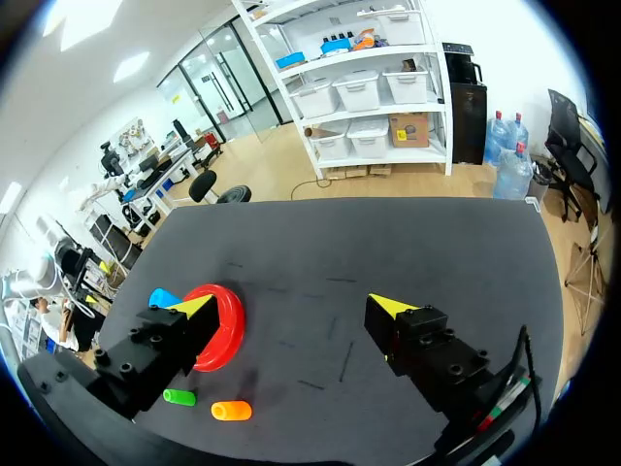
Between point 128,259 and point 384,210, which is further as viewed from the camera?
point 128,259

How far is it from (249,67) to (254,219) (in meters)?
3.857

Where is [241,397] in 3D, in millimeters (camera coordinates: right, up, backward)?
(-84, -249, -213)

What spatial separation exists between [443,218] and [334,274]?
0.210 m

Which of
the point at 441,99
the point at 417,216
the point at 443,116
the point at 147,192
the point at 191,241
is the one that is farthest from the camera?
the point at 147,192

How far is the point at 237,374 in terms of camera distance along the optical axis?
243 millimetres

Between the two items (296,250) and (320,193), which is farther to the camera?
(320,193)

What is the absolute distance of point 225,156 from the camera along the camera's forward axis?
3.415m

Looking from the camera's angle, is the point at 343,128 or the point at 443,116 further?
the point at 343,128

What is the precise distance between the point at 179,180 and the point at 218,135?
1384mm

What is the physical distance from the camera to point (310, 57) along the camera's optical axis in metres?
1.182

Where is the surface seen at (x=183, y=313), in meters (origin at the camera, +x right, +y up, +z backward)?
(-0.048, -0.036, -0.071)

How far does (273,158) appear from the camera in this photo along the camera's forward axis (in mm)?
2503

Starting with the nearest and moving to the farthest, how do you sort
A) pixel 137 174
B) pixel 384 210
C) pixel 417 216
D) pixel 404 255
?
1. pixel 404 255
2. pixel 417 216
3. pixel 384 210
4. pixel 137 174

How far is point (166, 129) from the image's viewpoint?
3.954 meters

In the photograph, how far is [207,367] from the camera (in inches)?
9.73

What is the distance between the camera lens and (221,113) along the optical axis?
3772 millimetres

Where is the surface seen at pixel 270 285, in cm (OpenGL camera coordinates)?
(-4.9, -10.1, -33.9)

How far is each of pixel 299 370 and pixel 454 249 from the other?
281 millimetres

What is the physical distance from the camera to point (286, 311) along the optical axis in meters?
0.295

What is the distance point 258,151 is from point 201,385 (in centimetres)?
302.1

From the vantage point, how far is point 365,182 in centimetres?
156.6

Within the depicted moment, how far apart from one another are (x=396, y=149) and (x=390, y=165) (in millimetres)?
146
